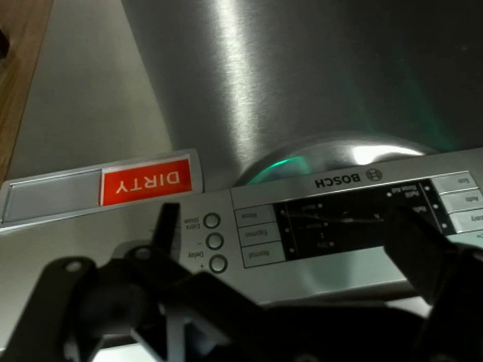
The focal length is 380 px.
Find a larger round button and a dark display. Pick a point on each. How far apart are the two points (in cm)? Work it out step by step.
Larger round button: at (218, 263), depth ≈ 27.1 cm
Dark display: at (329, 224), depth ≈ 27.8 cm
Difference in the image plane ≈ 8.5 cm
Depth difference = 27.8 − 27.1 = 0.7 cm
Distance = √(difference in the image plane² + depth difference²) = √(8.5² + 0.7²) = 8.5 cm
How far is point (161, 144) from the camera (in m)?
0.357
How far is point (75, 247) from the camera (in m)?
0.292
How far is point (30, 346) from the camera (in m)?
0.079
